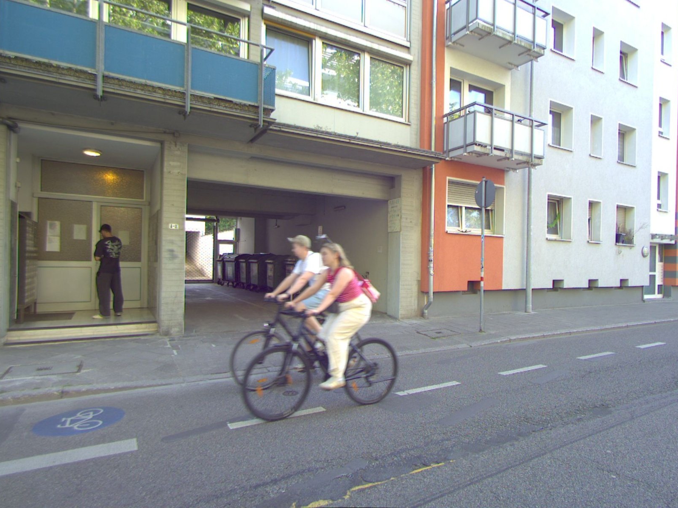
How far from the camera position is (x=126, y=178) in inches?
374

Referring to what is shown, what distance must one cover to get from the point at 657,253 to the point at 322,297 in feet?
58.9

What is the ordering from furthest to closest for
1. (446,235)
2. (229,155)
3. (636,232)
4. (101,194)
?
1. (636,232)
2. (446,235)
3. (101,194)
4. (229,155)

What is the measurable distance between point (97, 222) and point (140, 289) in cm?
165

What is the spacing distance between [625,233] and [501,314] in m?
7.69

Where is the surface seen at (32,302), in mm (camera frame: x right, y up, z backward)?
(-6209, -959, -8706)

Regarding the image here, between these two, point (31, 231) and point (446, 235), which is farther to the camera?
point (446, 235)

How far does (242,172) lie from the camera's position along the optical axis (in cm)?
876

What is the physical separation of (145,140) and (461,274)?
25.5 ft

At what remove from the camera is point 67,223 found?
29.5ft

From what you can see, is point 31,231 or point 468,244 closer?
point 31,231

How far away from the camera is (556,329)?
29.8 feet

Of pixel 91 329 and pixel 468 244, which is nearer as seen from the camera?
pixel 91 329

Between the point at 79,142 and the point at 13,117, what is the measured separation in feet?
4.14

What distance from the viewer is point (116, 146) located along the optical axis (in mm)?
8007

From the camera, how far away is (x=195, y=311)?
32.0 ft

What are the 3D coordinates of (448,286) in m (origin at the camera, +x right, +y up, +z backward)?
(2.79, -0.80, -10.54)

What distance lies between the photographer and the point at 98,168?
928cm

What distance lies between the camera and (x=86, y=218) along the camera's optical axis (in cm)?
916

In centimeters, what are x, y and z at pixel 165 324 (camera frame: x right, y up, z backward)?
(-310, -121, -760)

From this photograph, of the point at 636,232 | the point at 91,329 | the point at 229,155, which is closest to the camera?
the point at 91,329

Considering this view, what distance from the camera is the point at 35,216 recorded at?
28.7ft

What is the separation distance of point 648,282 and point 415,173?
1236cm
